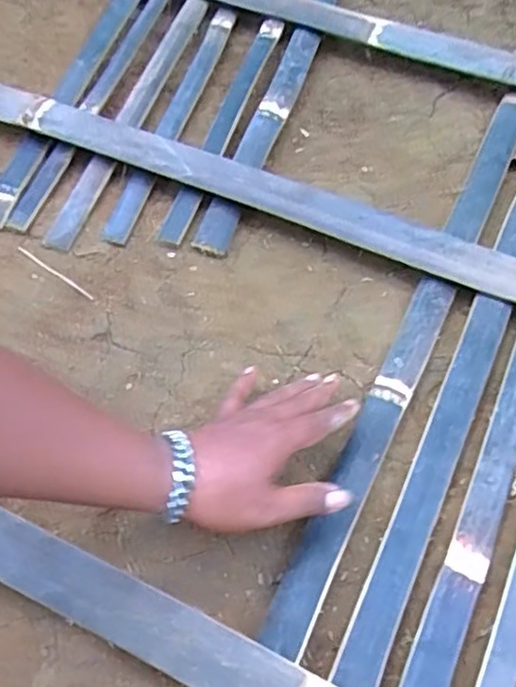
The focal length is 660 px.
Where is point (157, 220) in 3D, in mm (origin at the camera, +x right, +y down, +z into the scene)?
(-105, -125, 691)

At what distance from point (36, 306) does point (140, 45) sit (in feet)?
1.257

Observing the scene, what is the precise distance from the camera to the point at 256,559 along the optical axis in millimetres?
494

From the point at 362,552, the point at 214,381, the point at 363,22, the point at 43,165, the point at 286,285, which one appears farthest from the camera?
the point at 363,22

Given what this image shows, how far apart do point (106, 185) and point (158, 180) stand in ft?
0.183

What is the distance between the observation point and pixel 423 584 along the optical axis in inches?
18.87

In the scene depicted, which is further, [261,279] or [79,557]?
[261,279]

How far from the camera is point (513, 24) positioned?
2.798 feet

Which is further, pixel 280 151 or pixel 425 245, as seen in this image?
pixel 280 151

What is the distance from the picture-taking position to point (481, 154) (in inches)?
28.22

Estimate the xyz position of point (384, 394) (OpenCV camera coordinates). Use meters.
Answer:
(0.105, 0.044, 0.550)

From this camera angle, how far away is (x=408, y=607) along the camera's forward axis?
0.471 m

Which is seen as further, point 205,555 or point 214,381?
point 214,381

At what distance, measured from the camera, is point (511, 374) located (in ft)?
1.826

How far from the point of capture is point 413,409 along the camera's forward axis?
55.9 cm

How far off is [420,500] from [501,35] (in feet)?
2.069

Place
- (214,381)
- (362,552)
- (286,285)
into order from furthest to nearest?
(286,285), (214,381), (362,552)

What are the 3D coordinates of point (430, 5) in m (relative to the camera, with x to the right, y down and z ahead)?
(0.216, -0.421, 0.873)

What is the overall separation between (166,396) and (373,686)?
0.281 meters

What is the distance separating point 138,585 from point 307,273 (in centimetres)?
33.6

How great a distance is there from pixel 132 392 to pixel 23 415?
225mm

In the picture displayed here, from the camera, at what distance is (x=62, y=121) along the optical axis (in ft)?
2.357

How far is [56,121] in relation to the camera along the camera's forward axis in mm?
717
